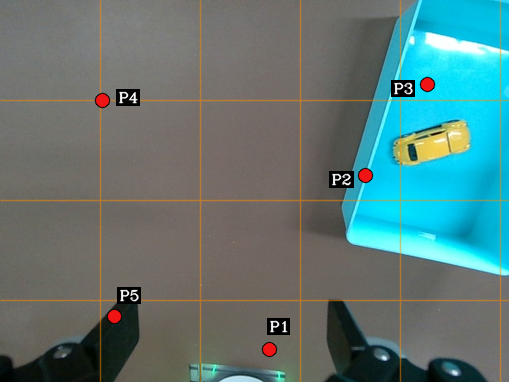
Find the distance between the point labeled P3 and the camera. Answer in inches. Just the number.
18.6

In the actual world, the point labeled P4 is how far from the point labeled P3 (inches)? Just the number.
19.7

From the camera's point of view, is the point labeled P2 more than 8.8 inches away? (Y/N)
Y

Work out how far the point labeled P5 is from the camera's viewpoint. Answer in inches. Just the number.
5.1

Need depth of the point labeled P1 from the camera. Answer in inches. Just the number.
25.1

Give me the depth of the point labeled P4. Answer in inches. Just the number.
20.2

